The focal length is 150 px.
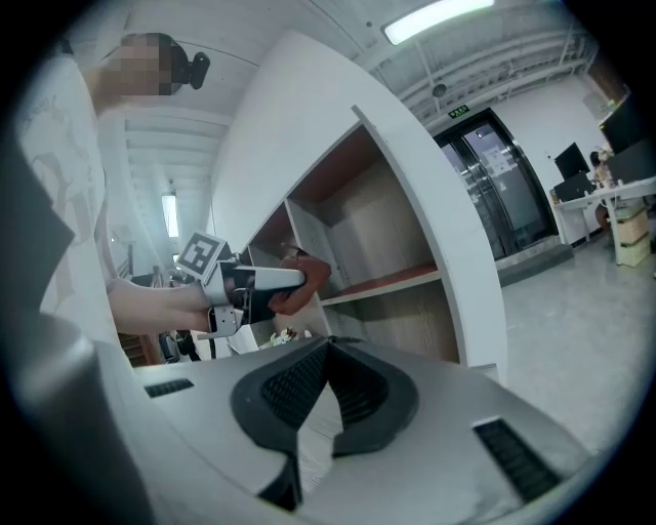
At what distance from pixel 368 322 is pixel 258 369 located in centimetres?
41.7

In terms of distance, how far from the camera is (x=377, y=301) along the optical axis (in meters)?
0.401

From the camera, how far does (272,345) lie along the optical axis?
71.9 centimetres

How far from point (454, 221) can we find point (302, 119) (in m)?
0.637

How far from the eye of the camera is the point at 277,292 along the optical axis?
0.227 m

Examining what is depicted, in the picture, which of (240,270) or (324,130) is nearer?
(240,270)

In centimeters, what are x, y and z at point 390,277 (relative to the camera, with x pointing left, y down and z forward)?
(-13.3, 4.0, 31.5)

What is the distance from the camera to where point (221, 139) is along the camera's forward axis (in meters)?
1.338

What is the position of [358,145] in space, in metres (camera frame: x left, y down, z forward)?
(-0.061, -0.228, 0.267)

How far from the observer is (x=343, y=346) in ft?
0.306

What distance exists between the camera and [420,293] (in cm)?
32.6

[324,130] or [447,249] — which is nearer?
[447,249]

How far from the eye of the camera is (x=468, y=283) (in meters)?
0.244

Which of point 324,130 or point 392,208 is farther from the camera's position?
point 324,130

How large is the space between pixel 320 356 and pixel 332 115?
0.616 meters

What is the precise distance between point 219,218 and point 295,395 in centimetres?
187.2

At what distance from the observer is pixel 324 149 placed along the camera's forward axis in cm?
44.0

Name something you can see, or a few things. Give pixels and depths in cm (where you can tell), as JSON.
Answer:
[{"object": "cloth", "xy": [317, 275], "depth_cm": 25.5}, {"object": "shelf", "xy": [410, 206]}]
